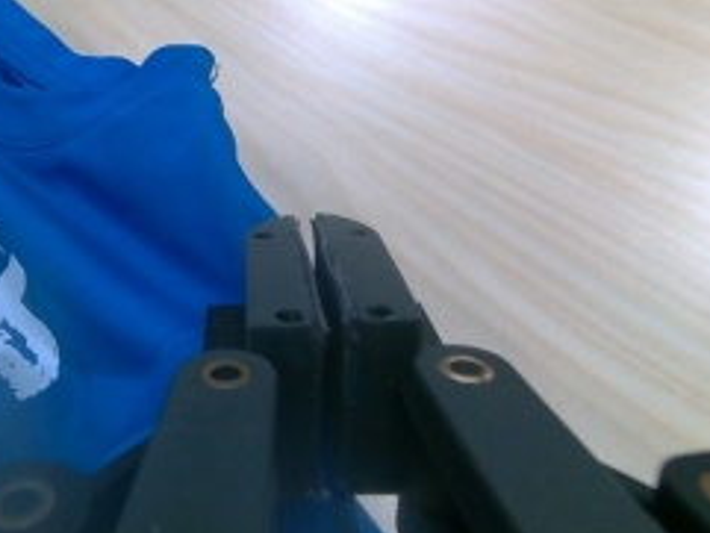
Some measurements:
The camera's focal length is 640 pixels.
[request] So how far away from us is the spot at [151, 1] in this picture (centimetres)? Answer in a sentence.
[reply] From the viewpoint of this photo, the spot at [151, 1] is 27.3 centimetres away.
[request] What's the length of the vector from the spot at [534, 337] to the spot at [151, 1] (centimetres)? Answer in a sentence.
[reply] As the crow flies, the spot at [534, 337] to the spot at [151, 1] is 21.2 centimetres.
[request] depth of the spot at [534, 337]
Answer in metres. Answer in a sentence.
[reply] In this image, the depth of the spot at [534, 337] is roughly 0.205 metres.
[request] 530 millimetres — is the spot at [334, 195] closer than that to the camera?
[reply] yes
